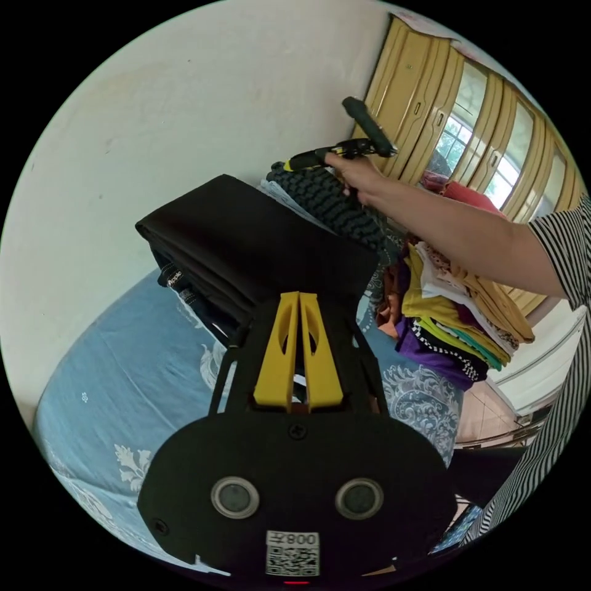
Query: Give the 3D distance separating the point at <192, 368> and the point at <176, 408>.
Result: roughly 9.6 centimetres
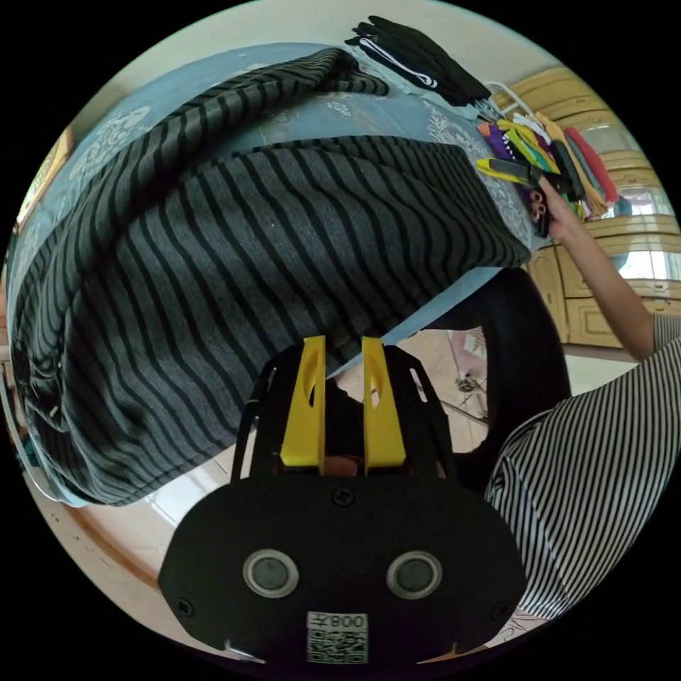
Query: Give the 3D distance separating the point at <242, 496> and the point at <399, 460>.
Result: roughly 5.2 centimetres
